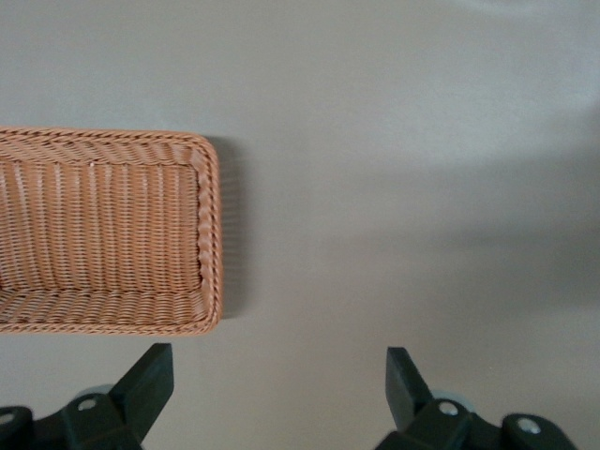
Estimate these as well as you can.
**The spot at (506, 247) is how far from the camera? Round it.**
52 centimeters

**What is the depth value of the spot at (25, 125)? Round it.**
46 centimeters

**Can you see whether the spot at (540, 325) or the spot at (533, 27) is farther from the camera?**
the spot at (540, 325)

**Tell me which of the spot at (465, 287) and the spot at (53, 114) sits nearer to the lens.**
the spot at (53, 114)

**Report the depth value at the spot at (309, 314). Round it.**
52 centimeters

